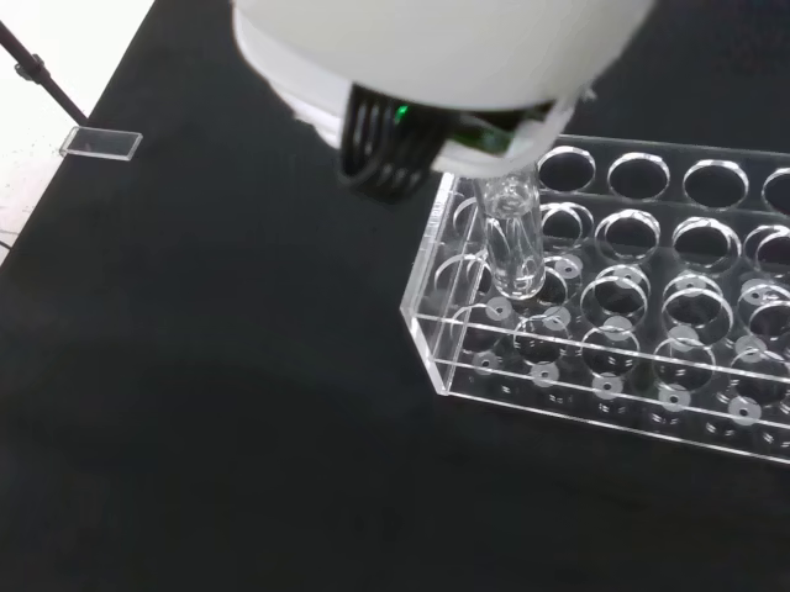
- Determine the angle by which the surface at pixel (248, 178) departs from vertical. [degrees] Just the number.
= 90
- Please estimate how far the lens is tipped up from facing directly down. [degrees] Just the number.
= 32
